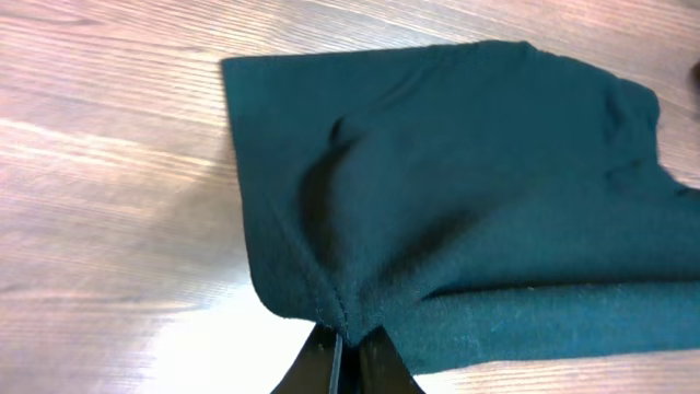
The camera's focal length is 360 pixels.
1. I want to know how far the point at [158, 151] is from the camera. Report lengths in millimetres.
384 millimetres.
2. Between the point at [540, 171] and the point at [289, 112], how far is it, in millimetres?
322 millimetres.
3. Please tell me the depth of the point at [540, 171] as seen from the camera. Report lengths in millimetres.
451 millimetres.
